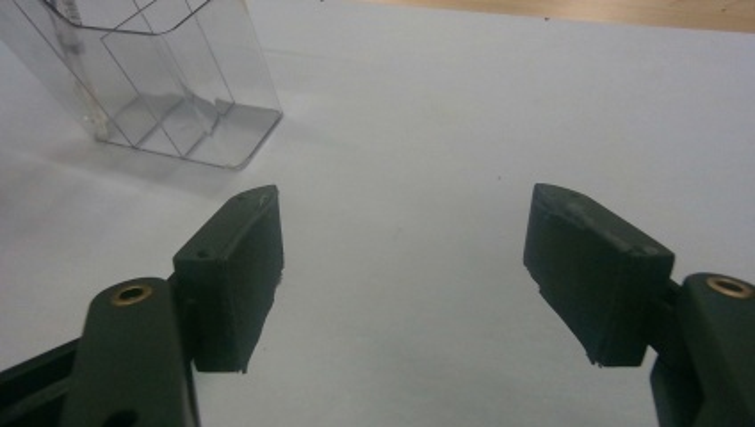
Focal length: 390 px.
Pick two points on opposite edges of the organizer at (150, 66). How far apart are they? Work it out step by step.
Physical span ≈ 13.3 cm
Edge pixels: (43, 83), (271, 83)
Apparent span = 271 - 43 = 228 px
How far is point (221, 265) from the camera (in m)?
0.069
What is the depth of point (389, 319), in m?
0.168
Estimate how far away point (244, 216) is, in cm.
8.4
